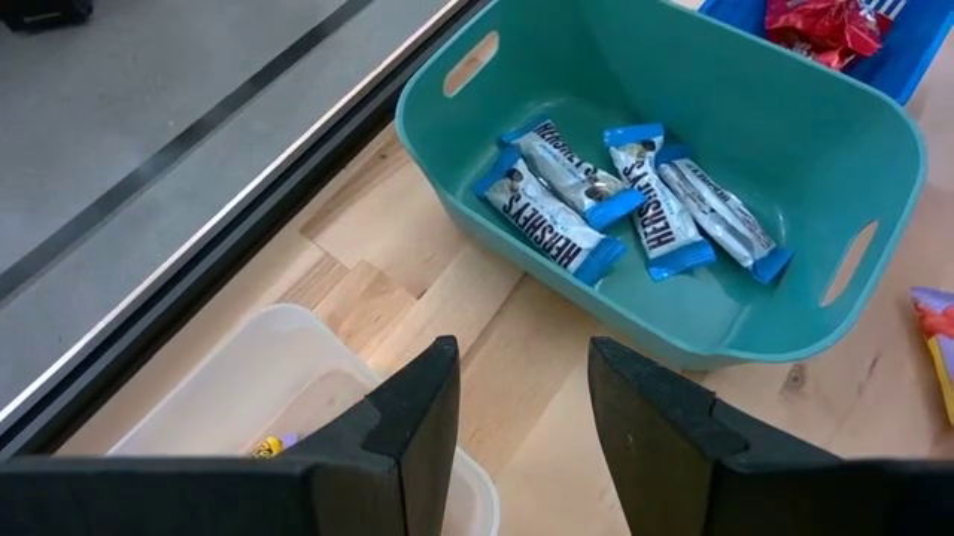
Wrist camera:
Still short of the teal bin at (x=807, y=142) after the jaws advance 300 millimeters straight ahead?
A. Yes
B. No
B. No

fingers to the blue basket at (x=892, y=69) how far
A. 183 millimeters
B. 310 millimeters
B. 310 millimeters

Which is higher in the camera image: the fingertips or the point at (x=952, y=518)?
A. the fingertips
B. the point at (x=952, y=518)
A. the fingertips

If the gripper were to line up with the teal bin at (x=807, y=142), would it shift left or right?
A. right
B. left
A. right

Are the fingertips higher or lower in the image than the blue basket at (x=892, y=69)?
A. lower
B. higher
A. lower

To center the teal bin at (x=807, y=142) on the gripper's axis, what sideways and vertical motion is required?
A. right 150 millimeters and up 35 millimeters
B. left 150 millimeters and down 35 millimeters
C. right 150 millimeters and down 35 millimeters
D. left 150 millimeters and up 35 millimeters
A. right 150 millimeters and up 35 millimeters

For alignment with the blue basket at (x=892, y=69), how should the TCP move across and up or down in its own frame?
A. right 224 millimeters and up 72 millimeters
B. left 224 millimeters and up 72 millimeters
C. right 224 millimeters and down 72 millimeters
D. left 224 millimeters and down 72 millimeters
A. right 224 millimeters and up 72 millimeters

